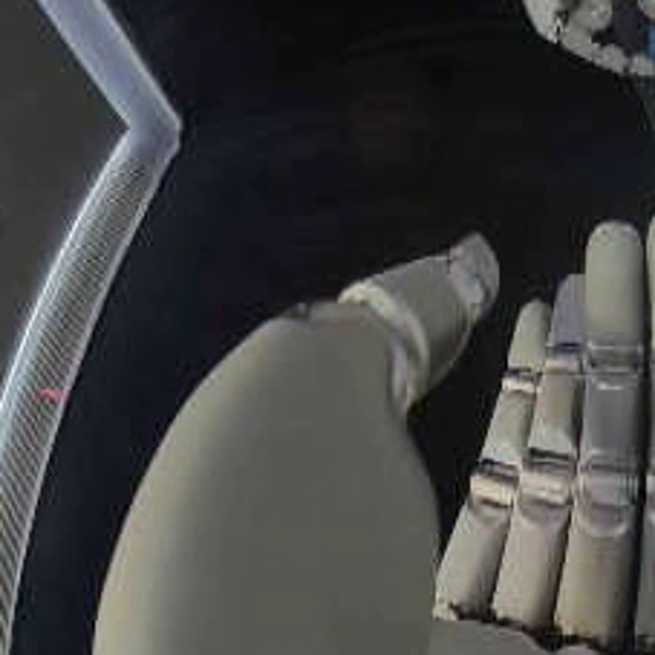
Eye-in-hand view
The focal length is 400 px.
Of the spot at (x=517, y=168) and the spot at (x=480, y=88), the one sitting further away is the spot at (x=480, y=88).
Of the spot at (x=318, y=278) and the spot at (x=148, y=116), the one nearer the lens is the spot at (x=318, y=278).
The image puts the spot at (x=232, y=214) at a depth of 1196 millimeters.
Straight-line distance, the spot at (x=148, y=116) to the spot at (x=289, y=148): 976 millimeters.
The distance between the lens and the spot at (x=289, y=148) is 1193 millimeters.
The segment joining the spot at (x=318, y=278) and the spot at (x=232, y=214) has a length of 450 millimeters.
